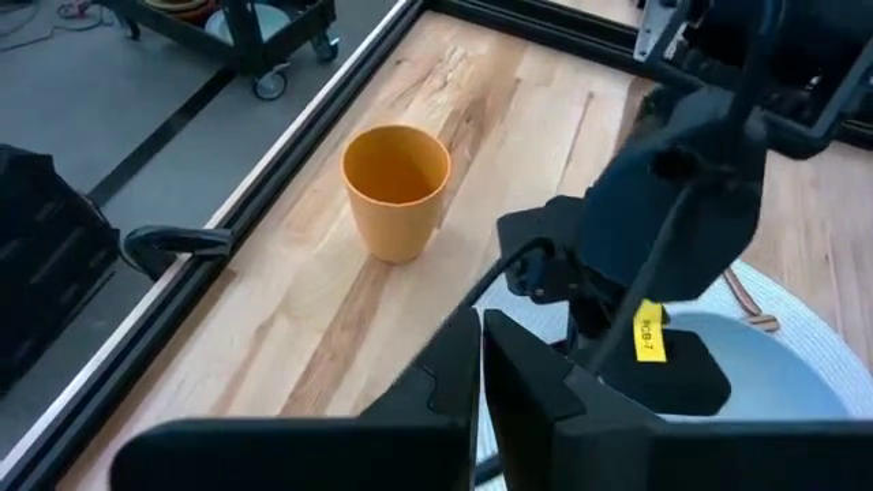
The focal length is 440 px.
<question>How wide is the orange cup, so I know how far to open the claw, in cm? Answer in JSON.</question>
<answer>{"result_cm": 6.5}</answer>
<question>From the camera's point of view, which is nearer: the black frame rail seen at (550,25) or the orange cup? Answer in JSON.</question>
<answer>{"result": "orange cup"}</answer>
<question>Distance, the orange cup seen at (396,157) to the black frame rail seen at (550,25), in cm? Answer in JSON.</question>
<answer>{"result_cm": 37.6}</answer>
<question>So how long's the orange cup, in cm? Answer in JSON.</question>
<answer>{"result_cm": 11.3}</answer>
